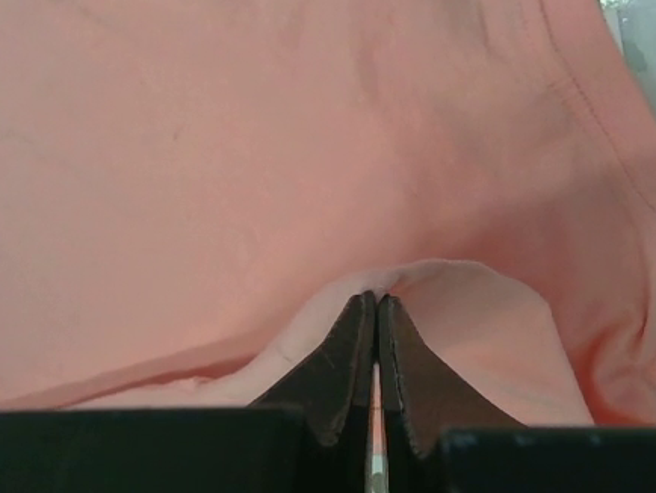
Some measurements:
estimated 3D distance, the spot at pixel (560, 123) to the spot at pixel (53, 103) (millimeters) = 292
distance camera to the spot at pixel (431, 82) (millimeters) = 252
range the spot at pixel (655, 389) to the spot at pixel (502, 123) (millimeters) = 131
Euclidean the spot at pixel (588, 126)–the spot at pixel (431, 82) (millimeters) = 68
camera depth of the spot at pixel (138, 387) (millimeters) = 411
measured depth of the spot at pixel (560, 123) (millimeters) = 231
